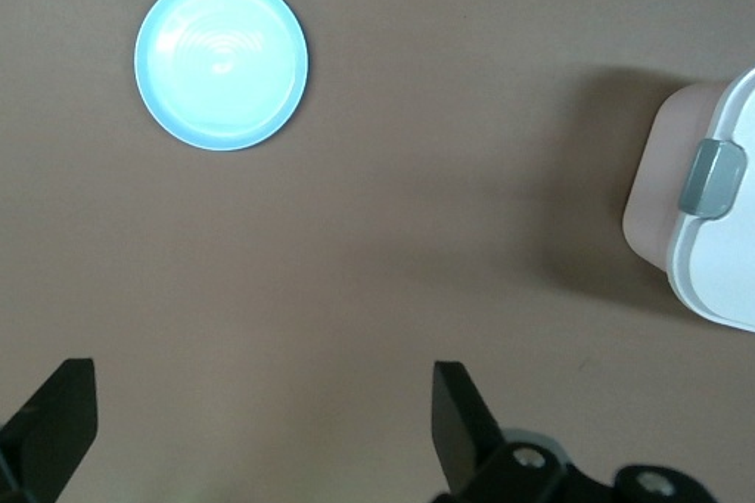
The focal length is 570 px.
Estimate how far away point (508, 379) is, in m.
0.670
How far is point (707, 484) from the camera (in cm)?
68.3
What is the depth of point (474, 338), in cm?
66.4
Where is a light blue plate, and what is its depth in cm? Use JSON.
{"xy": [221, 52], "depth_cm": 61.4}
